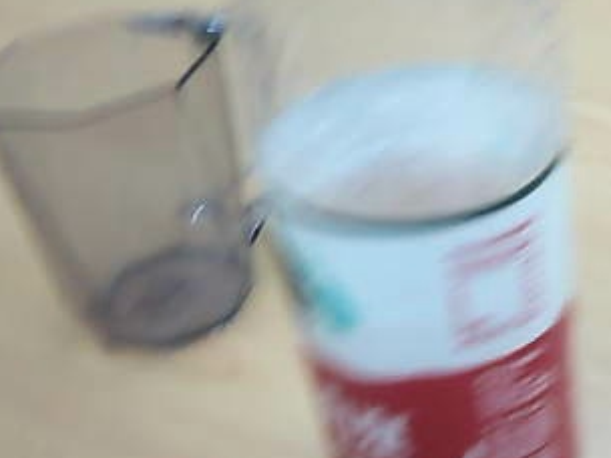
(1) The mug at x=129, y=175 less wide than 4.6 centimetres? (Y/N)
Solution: N
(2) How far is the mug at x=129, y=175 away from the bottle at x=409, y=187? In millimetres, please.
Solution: 149 millimetres
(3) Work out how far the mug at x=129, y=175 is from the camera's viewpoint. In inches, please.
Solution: 11 inches
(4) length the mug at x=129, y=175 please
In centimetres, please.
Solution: 12 centimetres
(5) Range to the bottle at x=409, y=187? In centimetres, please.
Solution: 16 centimetres
